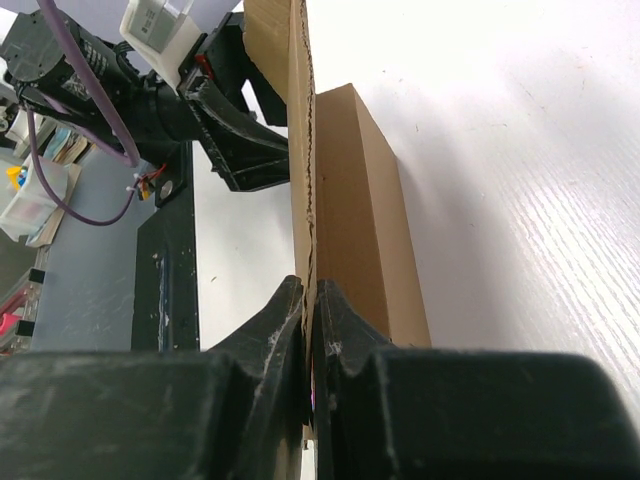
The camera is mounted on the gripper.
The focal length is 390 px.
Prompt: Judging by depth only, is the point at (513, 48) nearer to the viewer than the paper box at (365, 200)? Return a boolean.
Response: False

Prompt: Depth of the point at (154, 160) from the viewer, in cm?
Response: 61.7

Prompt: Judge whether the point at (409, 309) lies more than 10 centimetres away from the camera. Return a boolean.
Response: True

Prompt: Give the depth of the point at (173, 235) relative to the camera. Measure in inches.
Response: 21.2

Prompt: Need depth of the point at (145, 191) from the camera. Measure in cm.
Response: 64.2

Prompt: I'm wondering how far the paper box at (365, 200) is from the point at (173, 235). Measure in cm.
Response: 39.1

